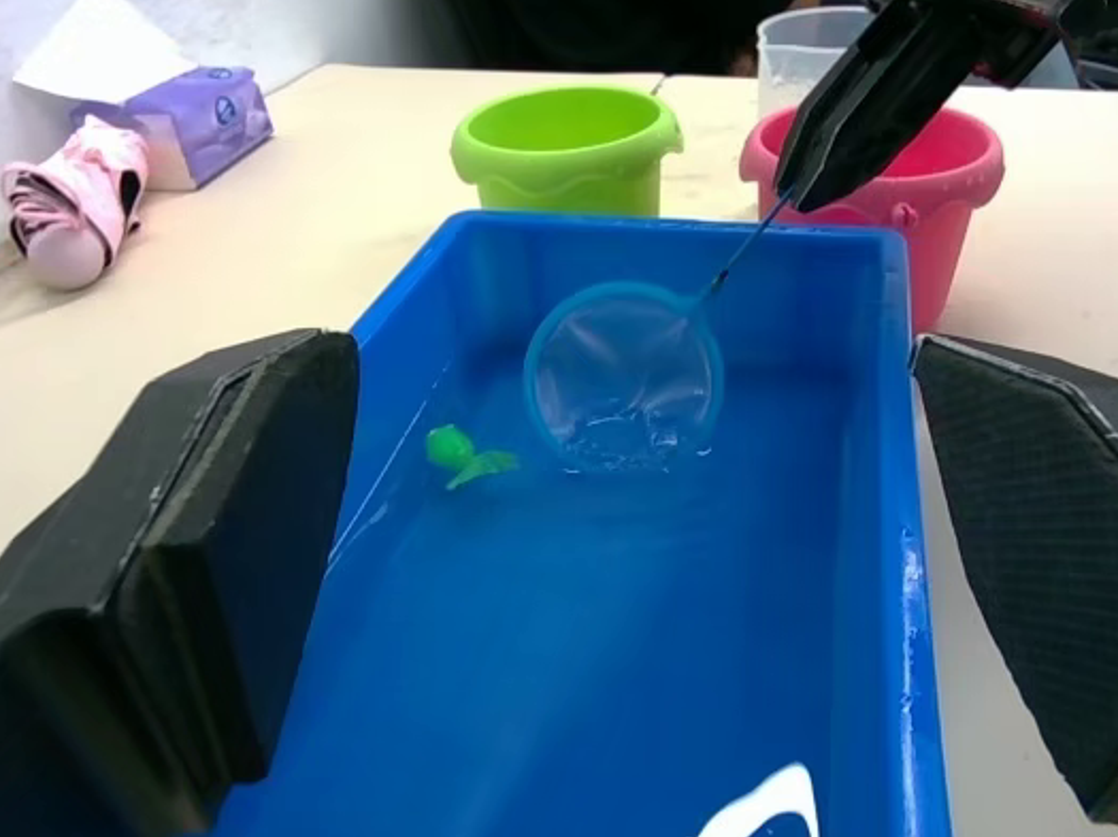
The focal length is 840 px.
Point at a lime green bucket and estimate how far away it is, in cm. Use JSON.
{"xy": [541, 167], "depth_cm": 37.3}
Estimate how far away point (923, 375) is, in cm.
9.7
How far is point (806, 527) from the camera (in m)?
0.277
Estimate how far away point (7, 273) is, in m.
0.532
